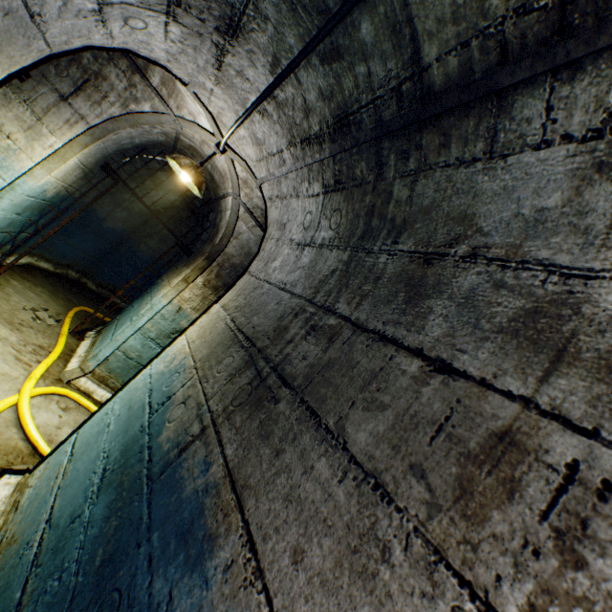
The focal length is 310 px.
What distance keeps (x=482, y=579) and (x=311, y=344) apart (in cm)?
85

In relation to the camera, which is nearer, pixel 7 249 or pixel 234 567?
pixel 234 567

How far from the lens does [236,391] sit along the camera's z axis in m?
1.33

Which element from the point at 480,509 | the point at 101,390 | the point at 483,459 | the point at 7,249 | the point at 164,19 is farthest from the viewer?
the point at 7,249

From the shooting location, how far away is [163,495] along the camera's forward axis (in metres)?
1.12

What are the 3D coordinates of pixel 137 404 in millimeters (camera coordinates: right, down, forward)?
(-1045, 607, 1895)

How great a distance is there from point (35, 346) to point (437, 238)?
15.2 ft

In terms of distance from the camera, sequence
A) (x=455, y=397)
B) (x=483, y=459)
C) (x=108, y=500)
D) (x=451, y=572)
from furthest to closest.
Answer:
(x=108, y=500)
(x=455, y=397)
(x=483, y=459)
(x=451, y=572)

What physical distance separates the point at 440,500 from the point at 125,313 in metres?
5.25

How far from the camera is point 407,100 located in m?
1.16

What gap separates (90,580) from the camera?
3.38ft

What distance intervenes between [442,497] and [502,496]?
0.11 meters

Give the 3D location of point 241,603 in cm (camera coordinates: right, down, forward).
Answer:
(-15, 68, 69)

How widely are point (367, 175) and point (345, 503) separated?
4.31 ft

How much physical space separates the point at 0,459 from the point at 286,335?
2.55 meters

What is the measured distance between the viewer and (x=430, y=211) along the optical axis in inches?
43.3

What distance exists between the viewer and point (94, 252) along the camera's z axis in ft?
22.0

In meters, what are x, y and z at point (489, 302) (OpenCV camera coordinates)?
(0.49, -0.01, 0.82)

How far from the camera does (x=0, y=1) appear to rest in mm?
1262

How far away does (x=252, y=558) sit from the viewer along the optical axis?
2.47 ft

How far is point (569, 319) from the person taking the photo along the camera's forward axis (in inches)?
26.0

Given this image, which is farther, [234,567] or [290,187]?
[290,187]

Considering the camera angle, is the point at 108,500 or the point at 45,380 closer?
the point at 108,500
